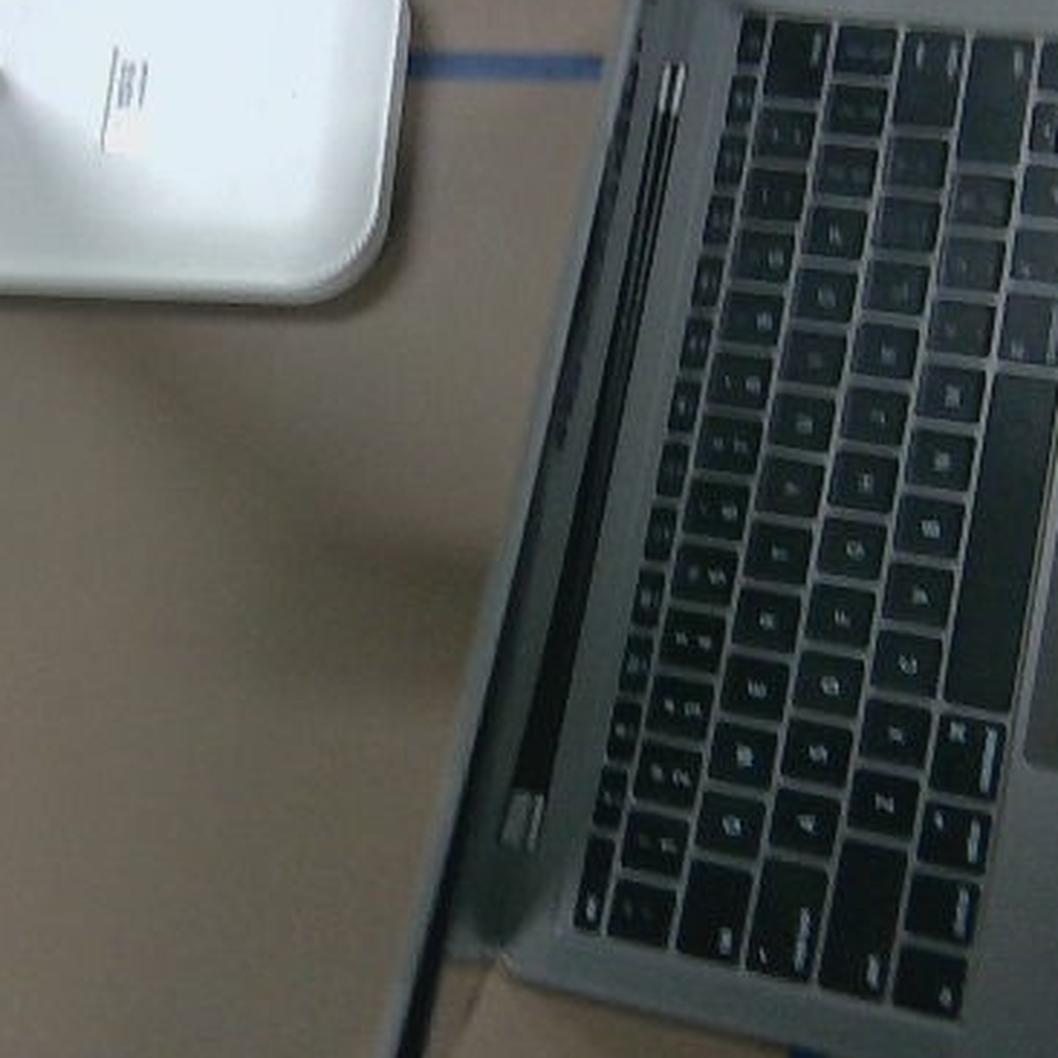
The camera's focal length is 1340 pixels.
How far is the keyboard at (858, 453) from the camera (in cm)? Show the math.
Actual size ≈ 27.2 cm
Endpoints: (766, 976), (933, 28)
Size in the image = sqrt((933 - 766)^2 + (976 - 28)^2) = 963 px
Distance from the camera = focal length * actual size / size in the image = 1340 * 27.2 / 963 = 37.8 cm
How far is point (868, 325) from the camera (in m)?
0.382
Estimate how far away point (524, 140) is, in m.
0.416
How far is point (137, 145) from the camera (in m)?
0.425
